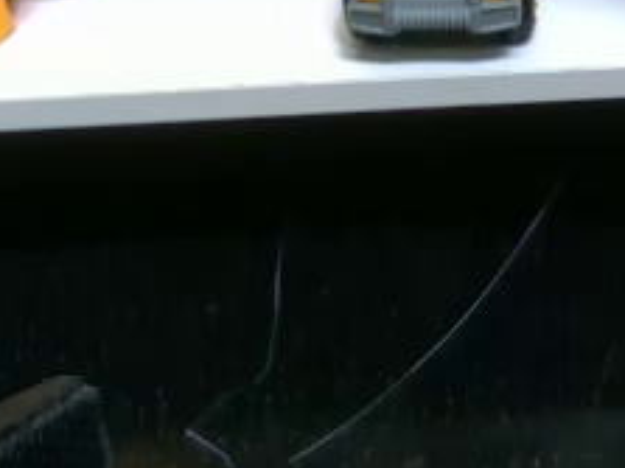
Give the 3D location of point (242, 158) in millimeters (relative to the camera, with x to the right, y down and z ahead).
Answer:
(-31, -37, 449)

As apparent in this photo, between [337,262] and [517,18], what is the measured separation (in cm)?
13.8

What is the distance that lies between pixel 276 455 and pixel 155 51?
144mm

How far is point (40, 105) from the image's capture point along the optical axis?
12.53 inches

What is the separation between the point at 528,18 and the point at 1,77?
18.1 cm

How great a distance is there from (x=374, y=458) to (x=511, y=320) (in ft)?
0.247

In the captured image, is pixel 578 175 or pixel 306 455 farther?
pixel 578 175

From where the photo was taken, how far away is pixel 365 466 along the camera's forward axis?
28.9 cm

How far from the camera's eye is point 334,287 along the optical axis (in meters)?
0.362

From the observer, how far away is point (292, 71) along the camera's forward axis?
11.96 inches

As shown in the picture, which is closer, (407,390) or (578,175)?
(407,390)

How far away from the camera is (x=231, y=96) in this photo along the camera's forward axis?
0.305 meters

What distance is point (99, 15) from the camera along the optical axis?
1.205ft

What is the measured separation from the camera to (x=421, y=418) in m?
0.300

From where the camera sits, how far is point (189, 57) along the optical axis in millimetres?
325

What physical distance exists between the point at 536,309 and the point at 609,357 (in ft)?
0.115

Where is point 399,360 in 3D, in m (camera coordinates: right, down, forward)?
(0.032, 0.044, 0.324)

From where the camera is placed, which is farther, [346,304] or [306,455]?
[346,304]

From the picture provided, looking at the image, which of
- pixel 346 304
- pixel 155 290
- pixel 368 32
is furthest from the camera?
pixel 155 290

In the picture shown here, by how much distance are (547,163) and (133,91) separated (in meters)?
0.191

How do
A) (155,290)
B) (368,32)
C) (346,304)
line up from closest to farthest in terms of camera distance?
1. (368,32)
2. (346,304)
3. (155,290)

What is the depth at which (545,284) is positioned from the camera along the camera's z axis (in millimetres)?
342

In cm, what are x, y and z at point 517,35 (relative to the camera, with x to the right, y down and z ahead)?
(6.8, -6.6, 29.4)
